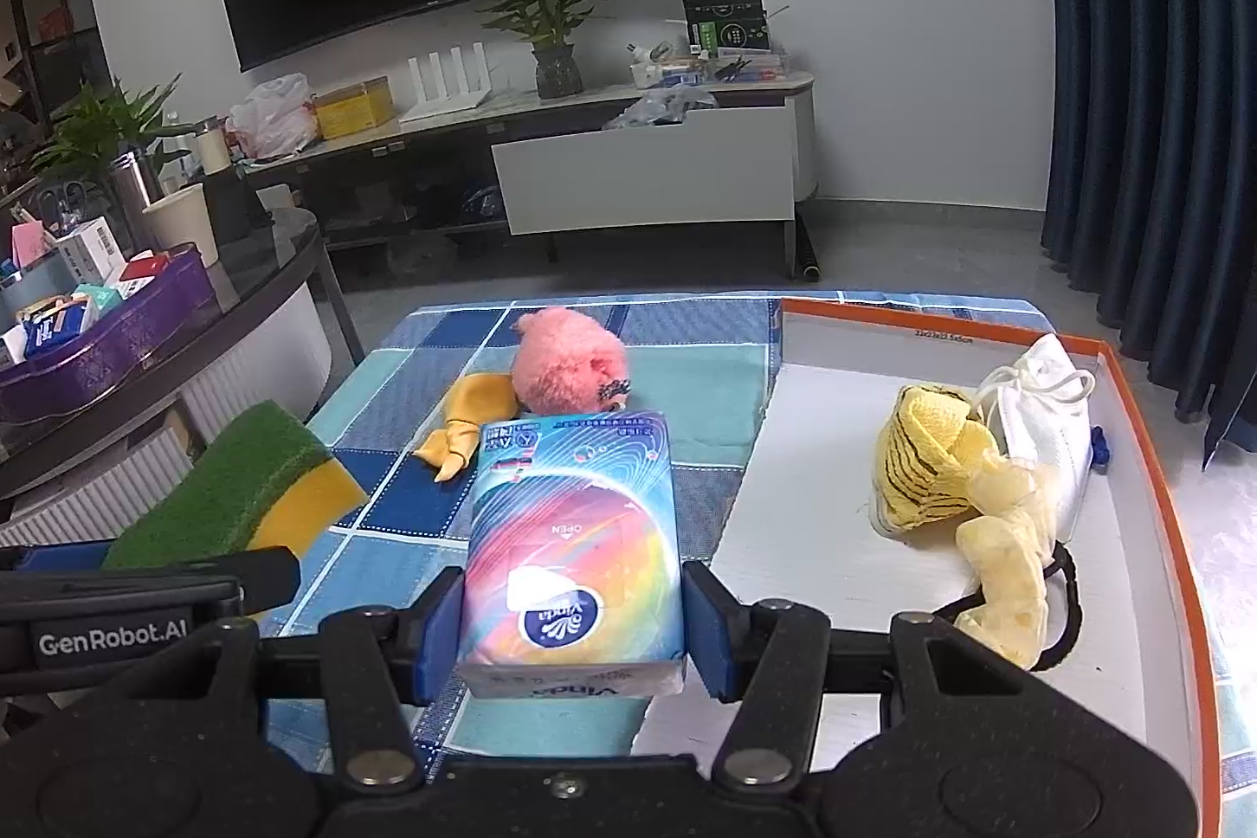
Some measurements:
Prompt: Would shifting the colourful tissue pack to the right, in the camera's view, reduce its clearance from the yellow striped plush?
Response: yes

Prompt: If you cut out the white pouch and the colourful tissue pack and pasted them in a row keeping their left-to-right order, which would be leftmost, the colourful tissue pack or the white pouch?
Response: the colourful tissue pack

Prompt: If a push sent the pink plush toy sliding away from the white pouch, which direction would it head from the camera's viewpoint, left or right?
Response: left

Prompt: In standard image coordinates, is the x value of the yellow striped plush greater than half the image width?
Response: yes

